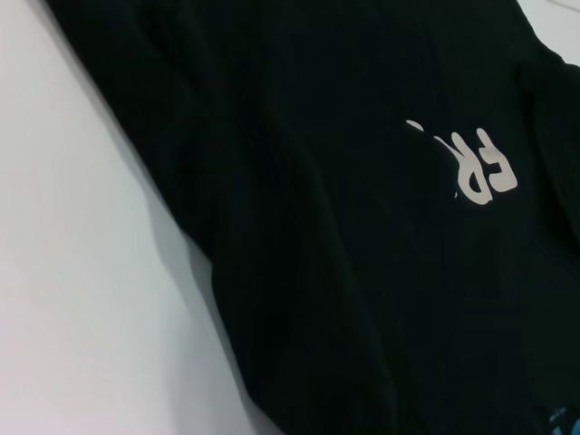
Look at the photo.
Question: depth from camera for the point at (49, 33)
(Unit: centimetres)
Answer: 21.8

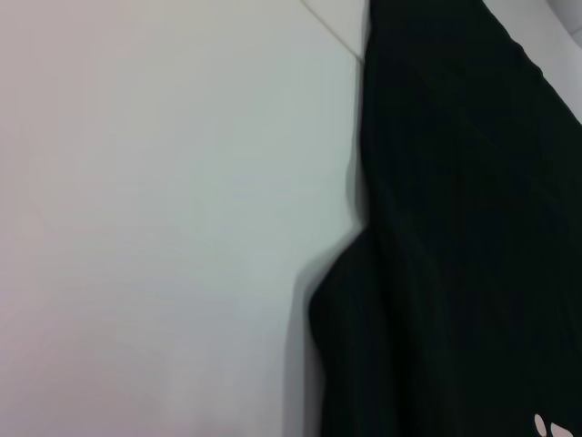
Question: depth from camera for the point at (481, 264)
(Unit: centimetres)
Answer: 36.1

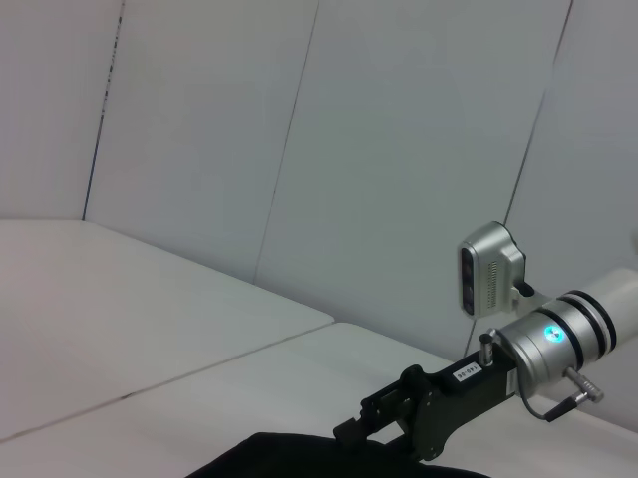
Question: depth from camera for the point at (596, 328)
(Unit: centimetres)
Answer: 46.6

